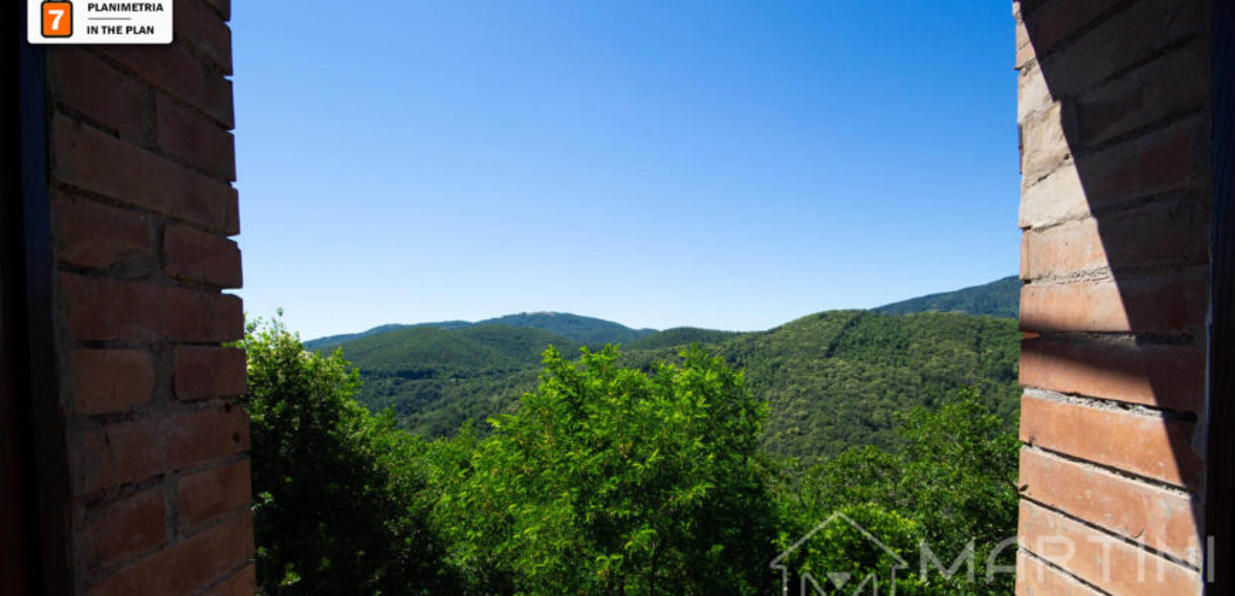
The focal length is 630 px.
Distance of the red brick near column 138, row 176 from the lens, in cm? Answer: 52.6 cm
